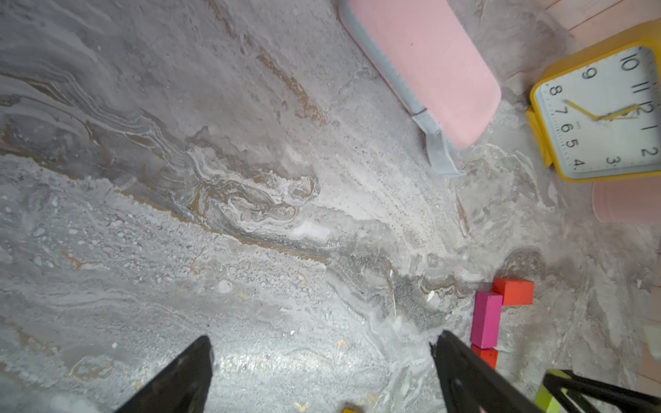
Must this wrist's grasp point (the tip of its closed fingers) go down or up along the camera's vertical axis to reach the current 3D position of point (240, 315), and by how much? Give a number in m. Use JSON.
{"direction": "down", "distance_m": 0.028}

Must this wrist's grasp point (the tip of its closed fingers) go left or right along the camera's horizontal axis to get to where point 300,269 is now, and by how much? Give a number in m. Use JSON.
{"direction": "left", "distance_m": 0.022}

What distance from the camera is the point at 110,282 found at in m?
0.156

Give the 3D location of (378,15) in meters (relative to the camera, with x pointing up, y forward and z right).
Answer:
(0.141, 0.178, 0.041)

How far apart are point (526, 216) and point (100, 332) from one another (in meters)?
0.461

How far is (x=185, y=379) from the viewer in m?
0.073

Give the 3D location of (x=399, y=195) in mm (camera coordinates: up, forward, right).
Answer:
(15, 237, 77)

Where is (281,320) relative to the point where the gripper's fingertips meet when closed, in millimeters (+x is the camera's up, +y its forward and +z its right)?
(-38, 104, -38)

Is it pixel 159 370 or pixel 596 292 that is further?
pixel 596 292

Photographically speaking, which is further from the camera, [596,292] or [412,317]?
[596,292]

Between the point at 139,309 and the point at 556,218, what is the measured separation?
0.507 metres

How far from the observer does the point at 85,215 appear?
0.490 feet

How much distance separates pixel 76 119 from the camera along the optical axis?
0.477ft

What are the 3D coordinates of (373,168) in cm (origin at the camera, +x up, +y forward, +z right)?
(3.9, 22.5, 4.6)

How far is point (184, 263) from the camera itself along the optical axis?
0.561 ft

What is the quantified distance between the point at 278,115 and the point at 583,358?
0.600 metres

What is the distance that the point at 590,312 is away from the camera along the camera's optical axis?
0.392 m

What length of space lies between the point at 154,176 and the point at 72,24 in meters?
0.095

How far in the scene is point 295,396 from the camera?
207mm

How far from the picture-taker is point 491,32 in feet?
0.891

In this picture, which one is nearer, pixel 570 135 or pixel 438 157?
pixel 438 157

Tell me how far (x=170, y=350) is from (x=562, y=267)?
1.680 ft

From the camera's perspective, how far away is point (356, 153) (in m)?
0.217

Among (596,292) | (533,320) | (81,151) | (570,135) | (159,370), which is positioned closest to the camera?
(81,151)

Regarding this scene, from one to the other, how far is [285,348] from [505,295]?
0.882 ft

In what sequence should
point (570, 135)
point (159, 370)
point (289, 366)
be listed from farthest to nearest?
point (570, 135)
point (289, 366)
point (159, 370)

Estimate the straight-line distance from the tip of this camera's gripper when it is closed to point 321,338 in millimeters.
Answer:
132
